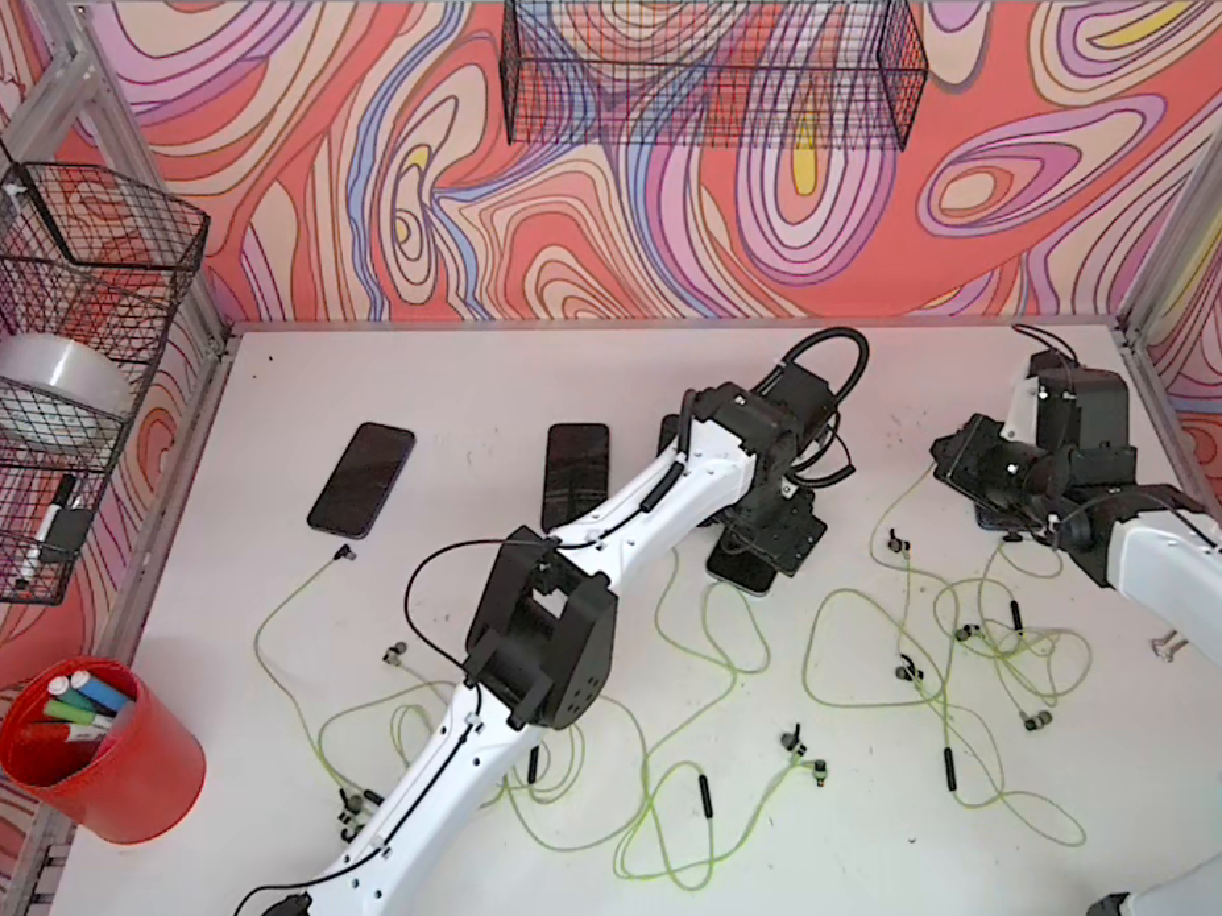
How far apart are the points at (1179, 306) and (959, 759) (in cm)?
66.7
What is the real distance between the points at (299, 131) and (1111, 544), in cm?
89.1
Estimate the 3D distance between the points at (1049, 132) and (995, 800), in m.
0.698
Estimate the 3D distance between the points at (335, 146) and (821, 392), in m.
0.609
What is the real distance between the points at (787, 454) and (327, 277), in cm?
69.3
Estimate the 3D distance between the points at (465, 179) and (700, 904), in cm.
78.4
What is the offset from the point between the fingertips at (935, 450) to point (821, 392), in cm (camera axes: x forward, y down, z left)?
-6.2, -5.4, 12.1
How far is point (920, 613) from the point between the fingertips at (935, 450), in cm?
17.4
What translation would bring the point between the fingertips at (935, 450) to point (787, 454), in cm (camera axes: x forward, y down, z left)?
-14.1, -0.1, 16.4
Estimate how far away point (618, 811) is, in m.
0.853
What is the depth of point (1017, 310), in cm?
126.7
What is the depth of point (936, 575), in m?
1.001
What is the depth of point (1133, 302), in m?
1.242
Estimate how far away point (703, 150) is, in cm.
108.7
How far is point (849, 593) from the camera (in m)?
0.985
